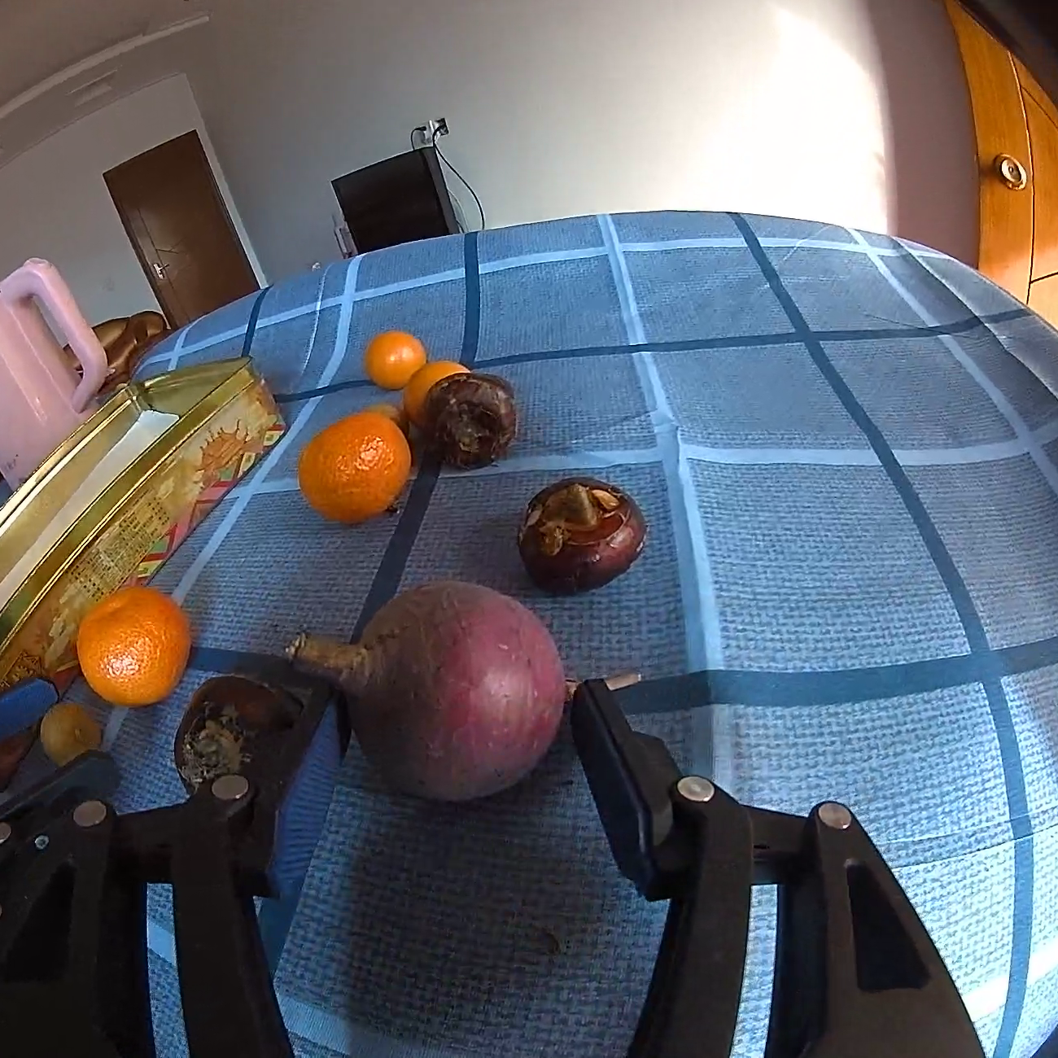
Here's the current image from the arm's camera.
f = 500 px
[INFO] the larger smooth reddish-purple fruit measured width: 4.5 centimeters
[INFO] distance camera to the blue checked cloth: 16.2 centimeters
[INFO] depth of the larger smooth reddish-purple fruit: 9.0 centimeters
